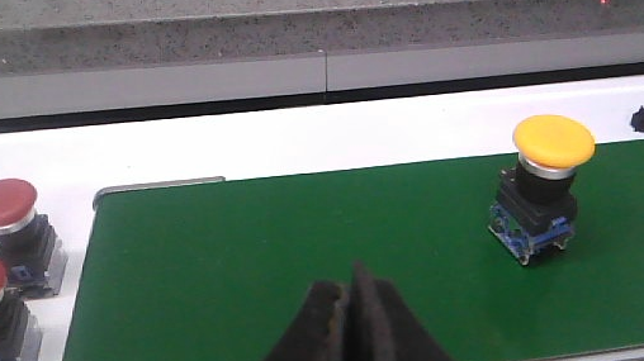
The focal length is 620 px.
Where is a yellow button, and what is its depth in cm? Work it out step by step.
Position in the image: (554, 142)
Edges: (515, 141), (593, 141)
Span in pixels = 593 - 515 = 78 px
Actual span: about 3.7 cm
Distance from the camera = focal length * actual span / span in pixels = 620 * 3.7 / 78 = 29.4 cm
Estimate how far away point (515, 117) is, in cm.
55.6
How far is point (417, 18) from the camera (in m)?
0.52
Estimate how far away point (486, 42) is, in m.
0.55
